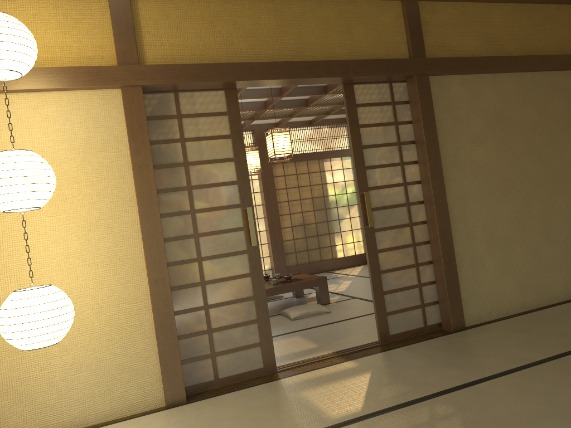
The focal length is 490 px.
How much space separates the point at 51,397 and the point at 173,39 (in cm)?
258

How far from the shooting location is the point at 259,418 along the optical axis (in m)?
2.95

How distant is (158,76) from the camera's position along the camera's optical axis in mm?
3470

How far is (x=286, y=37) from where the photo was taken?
390cm

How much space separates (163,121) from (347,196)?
672cm

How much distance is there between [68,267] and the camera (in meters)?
3.27

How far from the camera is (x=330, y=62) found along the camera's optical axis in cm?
395

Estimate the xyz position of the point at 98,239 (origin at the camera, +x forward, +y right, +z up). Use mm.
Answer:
(3339, -1263, -175)

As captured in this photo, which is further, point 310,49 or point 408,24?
point 408,24

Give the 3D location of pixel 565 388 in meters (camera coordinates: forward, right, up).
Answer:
(2.76, 1.57, -0.97)

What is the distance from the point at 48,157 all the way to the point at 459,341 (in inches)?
130

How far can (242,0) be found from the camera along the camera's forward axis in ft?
12.4

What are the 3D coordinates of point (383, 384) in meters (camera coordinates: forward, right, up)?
(3.21, 0.64, -1.11)

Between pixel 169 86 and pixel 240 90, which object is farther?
pixel 240 90

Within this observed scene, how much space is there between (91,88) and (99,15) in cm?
53

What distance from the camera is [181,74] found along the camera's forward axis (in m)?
3.53

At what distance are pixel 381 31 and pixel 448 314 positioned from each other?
249 cm

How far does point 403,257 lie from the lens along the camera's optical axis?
4.31m

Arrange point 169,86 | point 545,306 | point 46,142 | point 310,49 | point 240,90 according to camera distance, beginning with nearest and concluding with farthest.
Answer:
1. point 46,142
2. point 169,86
3. point 310,49
4. point 545,306
5. point 240,90

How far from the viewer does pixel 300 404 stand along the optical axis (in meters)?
3.07

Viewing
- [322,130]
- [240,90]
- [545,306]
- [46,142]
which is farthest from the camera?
[322,130]

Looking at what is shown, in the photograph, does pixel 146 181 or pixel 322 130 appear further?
pixel 322 130

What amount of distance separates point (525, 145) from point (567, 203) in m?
0.74
